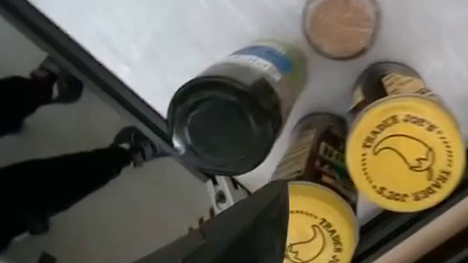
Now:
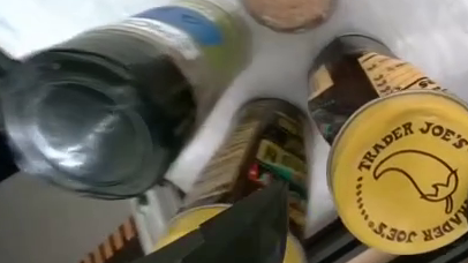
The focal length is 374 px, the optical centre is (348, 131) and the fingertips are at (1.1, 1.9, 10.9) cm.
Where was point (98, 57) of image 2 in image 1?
[226, 79]
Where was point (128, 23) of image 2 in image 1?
[236, 58]
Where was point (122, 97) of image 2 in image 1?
[243, 104]
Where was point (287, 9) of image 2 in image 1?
[340, 44]
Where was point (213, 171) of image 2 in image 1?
[287, 164]
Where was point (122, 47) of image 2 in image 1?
[238, 73]
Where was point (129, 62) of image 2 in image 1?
[244, 81]
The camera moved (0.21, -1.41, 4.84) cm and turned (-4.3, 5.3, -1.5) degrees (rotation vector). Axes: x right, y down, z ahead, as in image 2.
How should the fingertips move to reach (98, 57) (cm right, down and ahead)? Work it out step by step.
Match in image 1: (226, 79)
Lens distortion: small
Without the rotation = (226, 79) rotated by (4.3, -5.3, 1.5) degrees = (186, 44)
Shift in x = 186 − 98 = 88 px
Pixels from centre = 186 − 348 = -162 px
Depth = (focal length × move right − pixels from centre × move ahead) / shift = (374 × 0.21 − (-162) × 4.84) / 88 = (78.54 − (-784.08)) / 88 = 862.62 / 88 = 9.8 cm
Right of the camera = (x − centre x) × depth / focal length = (98 − 348) × 9.8 / 374 = -6.6 cm
Down from the camera = (y − centre y) × depth / focal length = (57 − 131) × 9.8 / 374 = -1.9 cm
From the fingertips = (right, down, depth) − fingertips = (-6.6, -1.9, 9.8) − (1.1, 1.9, 10.9) = (-7.7, -3.8, -1.1) cm
Between the fingers? no
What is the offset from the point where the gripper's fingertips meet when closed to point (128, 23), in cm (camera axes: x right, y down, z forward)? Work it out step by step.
Match in image 1: (236, 58)
Lens distortion: small
Without the rotation = (236, 58) rotated by (4.3, -5.3, 1.5) degrees = (197, 22)
Shift in x = 197 − 128 = 69 px
Pixels from centre = 197 − 348 = -151 px
Depth = (focal length × move right − pixels from centre × move ahead) / shift = (374 × 0.21 − (-151) × 4.84) / 69 = (78.54 − (-730.84)) / 69 = 809.38 / 69 = 11.7 cm
Right of the camera = (x − centre x) × depth / focal length = (128 − 348) × 11.7 / 374 = -6.9 cm
Down from the camera = (y − centre y) × depth / focal length = (23 − 131) × 11.7 / 374 = -3.4 cm
From the fingertips = (right, down, depth) − fingertips = (-6.9, -3.4, 11.7) − (1.1, 1.9, 10.9) = (-8.0, -5.3, 0.8) cm
Between the fingers? no
